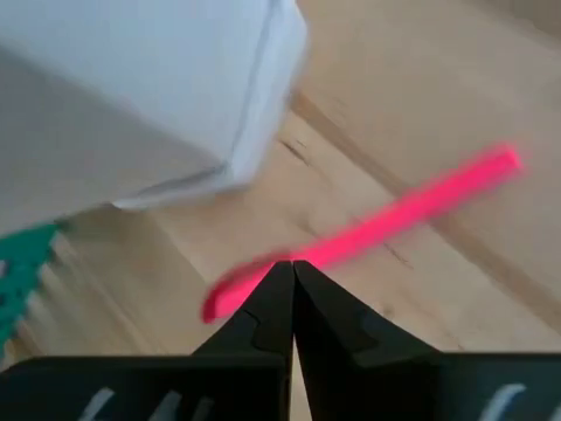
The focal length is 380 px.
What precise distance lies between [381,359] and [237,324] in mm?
25

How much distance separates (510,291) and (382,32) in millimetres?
99

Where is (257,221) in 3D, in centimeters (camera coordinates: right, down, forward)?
(-1.0, 0.5, 16.8)

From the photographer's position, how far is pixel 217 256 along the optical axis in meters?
0.18

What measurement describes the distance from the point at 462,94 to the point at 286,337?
107 mm

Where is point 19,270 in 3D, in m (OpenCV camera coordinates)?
(-0.160, 0.037, 0.222)

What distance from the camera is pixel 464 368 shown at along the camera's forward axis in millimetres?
36

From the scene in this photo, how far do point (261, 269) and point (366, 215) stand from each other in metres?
0.05

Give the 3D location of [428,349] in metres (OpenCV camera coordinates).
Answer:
(0.024, 0.022, 0.062)

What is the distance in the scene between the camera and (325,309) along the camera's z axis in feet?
0.25

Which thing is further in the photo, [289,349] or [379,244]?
[379,244]

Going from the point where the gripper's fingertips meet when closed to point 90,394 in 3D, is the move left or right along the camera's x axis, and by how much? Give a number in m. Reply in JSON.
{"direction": "left", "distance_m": 0.022}

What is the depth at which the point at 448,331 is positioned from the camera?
5.30 inches

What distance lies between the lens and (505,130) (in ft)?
0.41

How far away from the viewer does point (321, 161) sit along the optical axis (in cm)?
15.3

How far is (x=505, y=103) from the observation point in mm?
124

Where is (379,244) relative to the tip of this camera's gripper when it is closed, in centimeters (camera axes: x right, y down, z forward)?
(3.2, -0.6, 3.5)

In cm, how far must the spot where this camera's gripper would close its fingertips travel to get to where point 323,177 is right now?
5.5

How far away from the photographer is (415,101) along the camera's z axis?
136 mm

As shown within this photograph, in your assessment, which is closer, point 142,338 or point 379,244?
point 379,244

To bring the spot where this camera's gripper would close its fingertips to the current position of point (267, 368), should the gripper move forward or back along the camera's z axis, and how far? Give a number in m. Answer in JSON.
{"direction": "back", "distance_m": 0.075}

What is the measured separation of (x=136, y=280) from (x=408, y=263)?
0.14m

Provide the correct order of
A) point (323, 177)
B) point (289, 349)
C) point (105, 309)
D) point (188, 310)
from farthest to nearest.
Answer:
1. point (105, 309)
2. point (188, 310)
3. point (323, 177)
4. point (289, 349)

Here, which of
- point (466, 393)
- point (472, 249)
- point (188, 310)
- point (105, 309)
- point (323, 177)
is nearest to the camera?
point (466, 393)

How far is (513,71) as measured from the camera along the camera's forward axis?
4.81 inches

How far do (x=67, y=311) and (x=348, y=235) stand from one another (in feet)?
0.64
